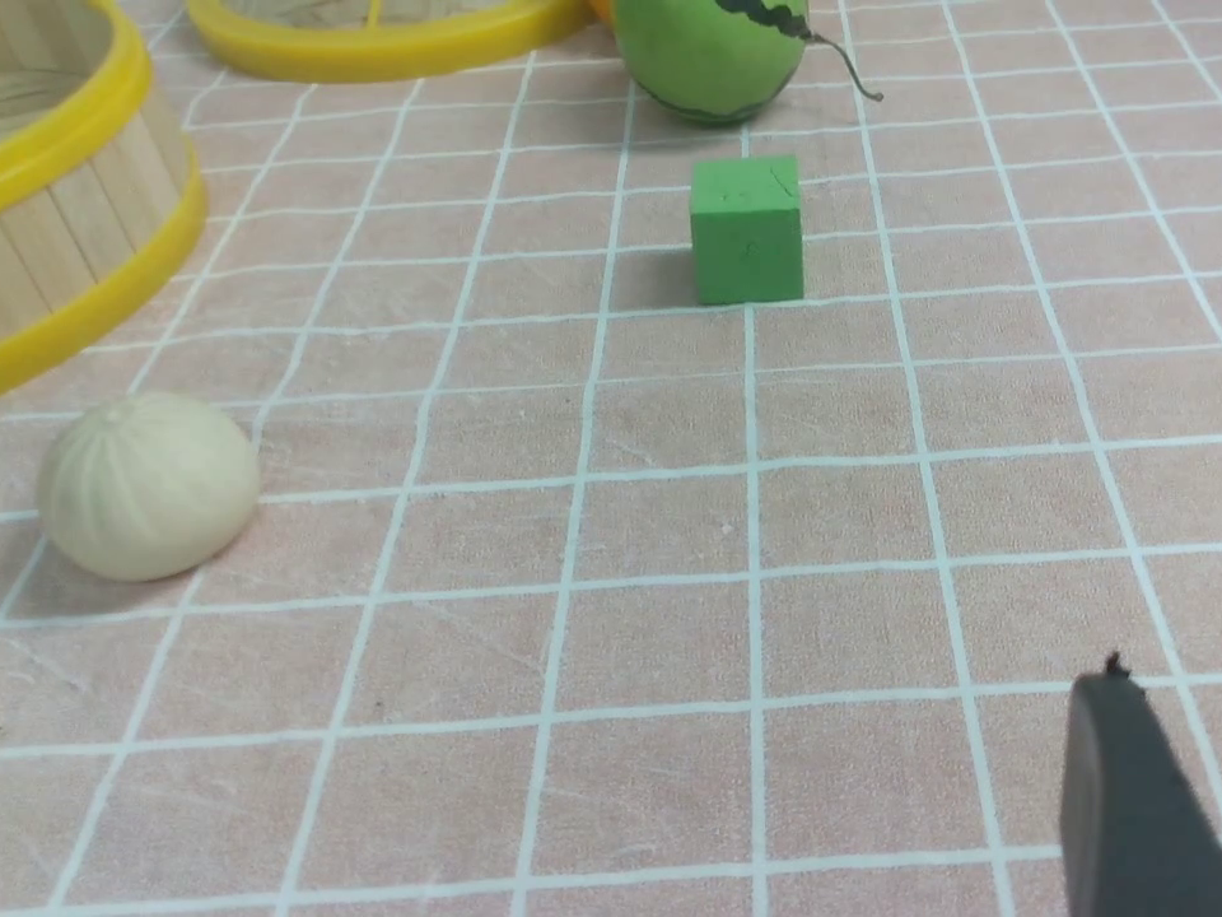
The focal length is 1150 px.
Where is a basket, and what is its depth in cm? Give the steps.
Location: (287, 40)
Opposite edges: (204, 41), (558, 41)
Apparent span = 558 - 204 = 354 px
Actual span ≈ 16.2 cm
Distance = focal length × actual span / apparent span = 1150 × 16.2 / 354 = 52.6 cm
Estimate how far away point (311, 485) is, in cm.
32.8
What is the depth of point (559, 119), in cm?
48.1
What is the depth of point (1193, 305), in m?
0.366
